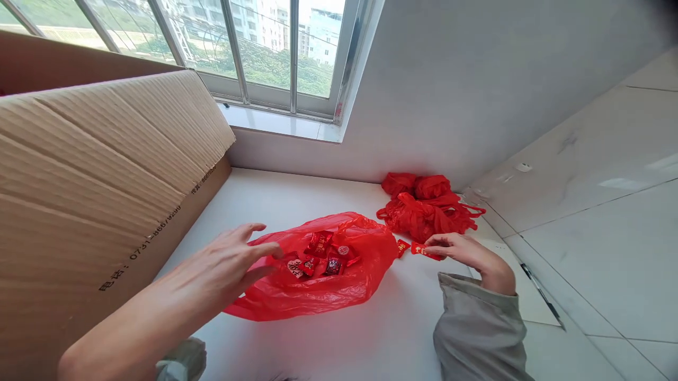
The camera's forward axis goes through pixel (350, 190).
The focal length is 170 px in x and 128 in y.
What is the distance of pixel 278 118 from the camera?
1.676ft

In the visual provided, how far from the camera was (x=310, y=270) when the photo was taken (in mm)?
299

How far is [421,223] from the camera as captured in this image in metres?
0.40

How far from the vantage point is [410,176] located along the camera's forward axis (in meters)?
0.53

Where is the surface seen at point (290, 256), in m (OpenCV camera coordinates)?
(-0.113, 0.166, 0.317)

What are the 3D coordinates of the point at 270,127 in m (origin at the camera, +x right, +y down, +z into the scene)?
(-0.257, -0.269, 0.540)

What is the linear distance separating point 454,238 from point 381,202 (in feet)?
0.93

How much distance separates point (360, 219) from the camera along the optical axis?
24.4 cm

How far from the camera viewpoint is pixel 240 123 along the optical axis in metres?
0.53

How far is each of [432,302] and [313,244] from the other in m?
0.31

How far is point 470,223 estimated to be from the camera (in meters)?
0.45

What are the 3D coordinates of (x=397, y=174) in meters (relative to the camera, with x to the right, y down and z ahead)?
(0.150, -0.064, 0.519)

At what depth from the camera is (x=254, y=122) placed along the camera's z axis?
0.53 metres

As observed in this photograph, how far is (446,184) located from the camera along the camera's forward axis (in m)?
0.50
